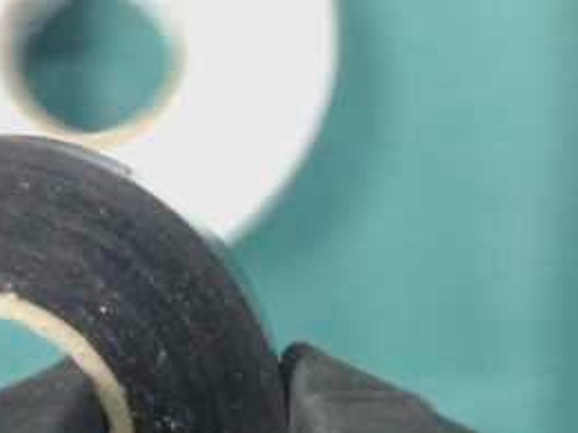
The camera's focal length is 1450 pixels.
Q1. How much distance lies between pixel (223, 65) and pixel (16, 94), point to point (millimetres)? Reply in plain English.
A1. A string stretched from pixel (223, 65) to pixel (16, 94) would measure 36 millimetres.

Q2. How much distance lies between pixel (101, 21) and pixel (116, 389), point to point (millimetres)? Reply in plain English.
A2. A string stretched from pixel (101, 21) to pixel (116, 389) would measure 120 millimetres.

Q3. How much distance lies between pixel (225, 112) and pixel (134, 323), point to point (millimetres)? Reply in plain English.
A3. A string stretched from pixel (225, 112) to pixel (134, 323) would measure 90 millimetres.

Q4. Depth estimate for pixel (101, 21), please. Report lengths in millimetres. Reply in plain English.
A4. The estimated depth of pixel (101, 21) from the camera is 261 millimetres.

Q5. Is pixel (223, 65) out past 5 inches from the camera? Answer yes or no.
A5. yes

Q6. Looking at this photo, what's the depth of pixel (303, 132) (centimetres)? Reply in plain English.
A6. The distance from the camera to pixel (303, 132) is 24.0 centimetres.

